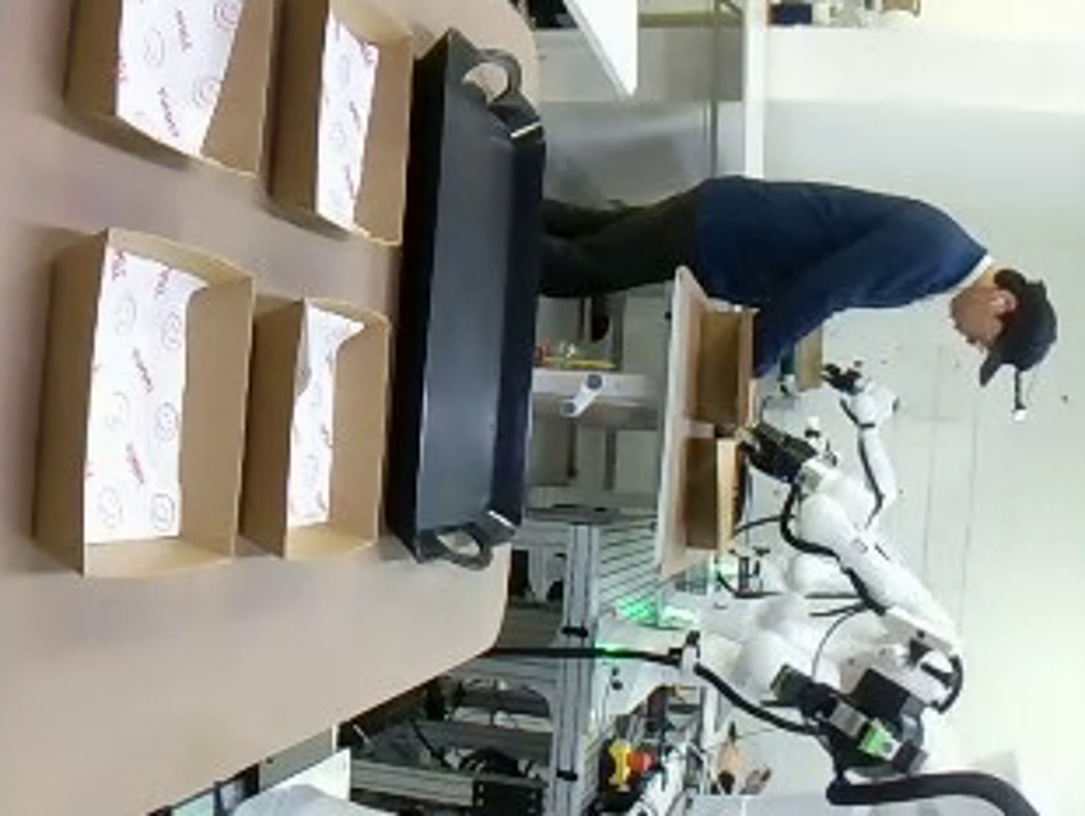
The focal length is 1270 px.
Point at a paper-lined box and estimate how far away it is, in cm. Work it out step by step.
Pixel: (145, 376)
Edges: (132, 575), (155, 240)
Span in the image = √((155 − 132)² + (575 − 240)²) = 336 px
Real span ≈ 15.7 cm
Depth = focal length × real span ÷ span in the image = 1270 × 15.7 ÷ 336 = 59.3 cm
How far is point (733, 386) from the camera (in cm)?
258.0
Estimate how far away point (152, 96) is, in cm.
56.8
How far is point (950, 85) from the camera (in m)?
3.810
